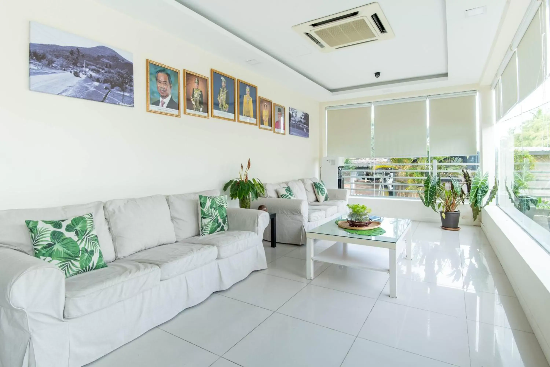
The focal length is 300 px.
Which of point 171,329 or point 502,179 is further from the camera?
point 502,179

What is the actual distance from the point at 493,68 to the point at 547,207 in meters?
3.33

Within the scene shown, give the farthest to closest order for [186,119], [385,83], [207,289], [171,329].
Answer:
1. [385,83]
2. [186,119]
3. [207,289]
4. [171,329]

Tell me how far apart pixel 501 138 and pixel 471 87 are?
1591 mm

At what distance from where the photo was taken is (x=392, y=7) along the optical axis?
3195 millimetres

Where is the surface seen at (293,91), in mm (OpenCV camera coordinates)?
(377, -1912, 6219)

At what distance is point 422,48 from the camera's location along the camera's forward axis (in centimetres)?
435

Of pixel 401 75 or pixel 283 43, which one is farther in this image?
pixel 401 75

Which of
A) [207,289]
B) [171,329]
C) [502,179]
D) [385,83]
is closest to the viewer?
[171,329]

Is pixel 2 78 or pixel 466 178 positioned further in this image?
pixel 466 178

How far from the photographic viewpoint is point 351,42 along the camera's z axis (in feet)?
12.8

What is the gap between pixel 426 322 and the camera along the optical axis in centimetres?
226

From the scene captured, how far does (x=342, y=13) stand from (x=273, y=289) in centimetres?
301

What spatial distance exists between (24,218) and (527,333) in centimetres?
366

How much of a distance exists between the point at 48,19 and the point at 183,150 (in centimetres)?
175

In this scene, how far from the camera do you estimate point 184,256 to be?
2.48 meters

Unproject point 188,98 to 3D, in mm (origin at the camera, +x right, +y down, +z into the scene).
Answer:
(-1105, -1081, 3783)

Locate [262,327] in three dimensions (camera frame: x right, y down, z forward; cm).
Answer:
(-10, 107, 222)

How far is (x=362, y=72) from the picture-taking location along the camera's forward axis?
5.41 meters

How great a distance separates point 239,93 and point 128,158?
84.8 inches

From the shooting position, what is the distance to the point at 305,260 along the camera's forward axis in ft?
12.3

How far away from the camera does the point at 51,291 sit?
1.65 metres

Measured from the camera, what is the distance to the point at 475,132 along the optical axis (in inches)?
230
